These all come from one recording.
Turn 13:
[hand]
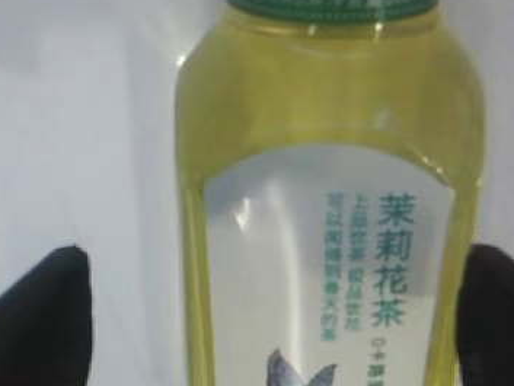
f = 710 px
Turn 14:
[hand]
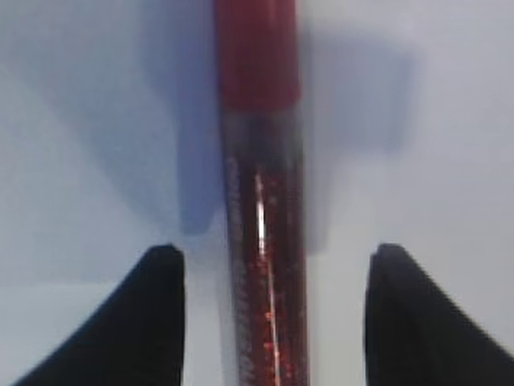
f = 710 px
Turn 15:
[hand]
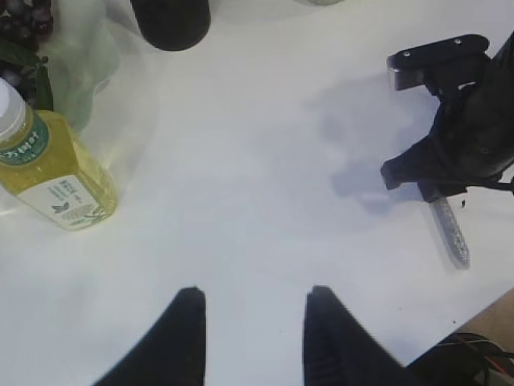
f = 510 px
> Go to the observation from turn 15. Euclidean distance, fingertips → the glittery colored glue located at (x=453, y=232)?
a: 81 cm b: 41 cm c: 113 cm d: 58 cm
b
